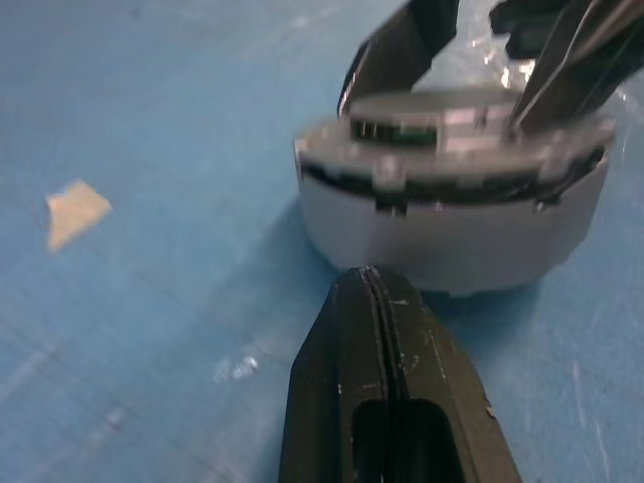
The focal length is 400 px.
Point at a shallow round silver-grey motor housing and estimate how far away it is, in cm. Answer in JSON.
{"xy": [419, 186], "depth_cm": 8.9}
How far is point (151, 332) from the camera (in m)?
0.124
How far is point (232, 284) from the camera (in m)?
0.136
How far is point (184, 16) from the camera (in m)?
0.286
